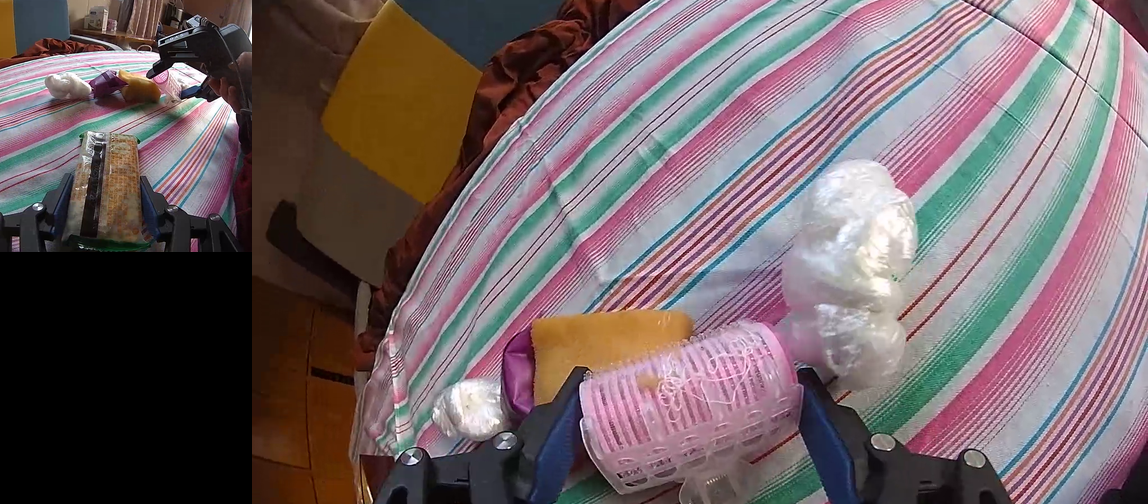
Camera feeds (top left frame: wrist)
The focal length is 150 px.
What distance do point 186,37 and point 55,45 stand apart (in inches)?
22.30

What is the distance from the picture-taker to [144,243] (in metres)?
0.073

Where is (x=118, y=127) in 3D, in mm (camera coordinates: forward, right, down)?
(183, -9, 2)

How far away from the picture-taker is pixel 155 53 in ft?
2.252

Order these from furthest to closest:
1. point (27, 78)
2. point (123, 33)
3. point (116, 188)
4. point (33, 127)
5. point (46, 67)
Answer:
point (123, 33), point (46, 67), point (27, 78), point (33, 127), point (116, 188)

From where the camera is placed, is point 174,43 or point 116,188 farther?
point 174,43

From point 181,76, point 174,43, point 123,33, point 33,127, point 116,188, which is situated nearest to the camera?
point 116,188

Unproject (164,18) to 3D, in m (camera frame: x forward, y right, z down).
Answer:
(1.895, 0.670, -1.682)

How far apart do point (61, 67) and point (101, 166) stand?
0.301 metres

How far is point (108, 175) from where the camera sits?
10.6 cm

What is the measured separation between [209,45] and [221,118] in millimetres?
187

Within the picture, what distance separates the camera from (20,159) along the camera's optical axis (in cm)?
11.4

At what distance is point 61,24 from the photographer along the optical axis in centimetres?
76.3

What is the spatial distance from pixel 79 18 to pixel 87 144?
144.2 cm

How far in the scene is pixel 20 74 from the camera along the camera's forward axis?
0.848ft

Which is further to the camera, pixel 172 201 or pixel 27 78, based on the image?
pixel 27 78

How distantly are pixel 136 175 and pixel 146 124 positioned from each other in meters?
0.100

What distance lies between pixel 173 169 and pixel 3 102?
0.823ft

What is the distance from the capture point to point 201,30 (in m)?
0.142

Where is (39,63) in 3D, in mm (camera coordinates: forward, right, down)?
(322, -218, -170)

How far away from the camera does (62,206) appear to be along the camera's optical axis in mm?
73

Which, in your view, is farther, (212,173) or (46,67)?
(46,67)

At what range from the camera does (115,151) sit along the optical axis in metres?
0.126
